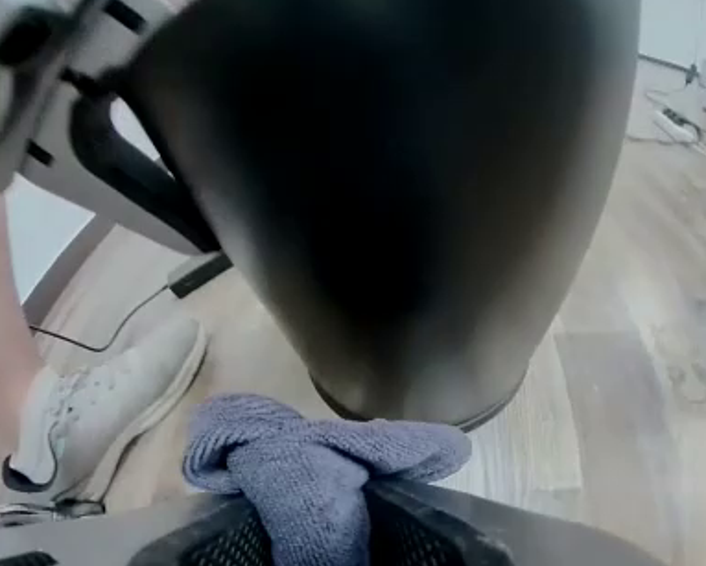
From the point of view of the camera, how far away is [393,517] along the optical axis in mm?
65

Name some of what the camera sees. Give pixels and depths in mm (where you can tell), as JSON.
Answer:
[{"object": "bunched blue cloth", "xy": [314, 472], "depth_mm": 65}, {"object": "bin", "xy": [386, 152]}]

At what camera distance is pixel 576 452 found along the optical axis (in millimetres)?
162

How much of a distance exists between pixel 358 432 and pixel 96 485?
36.4cm

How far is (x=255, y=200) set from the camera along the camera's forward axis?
0.078 meters

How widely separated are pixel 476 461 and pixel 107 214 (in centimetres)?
27.7

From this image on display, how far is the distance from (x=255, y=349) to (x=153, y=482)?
193 mm

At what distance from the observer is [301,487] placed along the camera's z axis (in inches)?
2.42

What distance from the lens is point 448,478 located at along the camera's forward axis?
0.173 metres

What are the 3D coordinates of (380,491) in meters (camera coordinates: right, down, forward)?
(0.010, 0.065, 0.073)

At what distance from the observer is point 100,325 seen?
444mm

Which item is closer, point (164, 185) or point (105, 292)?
point (164, 185)

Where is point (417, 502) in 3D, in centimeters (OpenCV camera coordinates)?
(2.1, 6.3, 6.6)

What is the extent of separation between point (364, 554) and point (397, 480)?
28 millimetres

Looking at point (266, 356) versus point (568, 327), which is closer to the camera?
point (568, 327)

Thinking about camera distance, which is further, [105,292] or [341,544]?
[105,292]

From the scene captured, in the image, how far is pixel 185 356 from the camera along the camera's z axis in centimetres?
29.1

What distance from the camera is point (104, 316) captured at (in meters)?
0.463
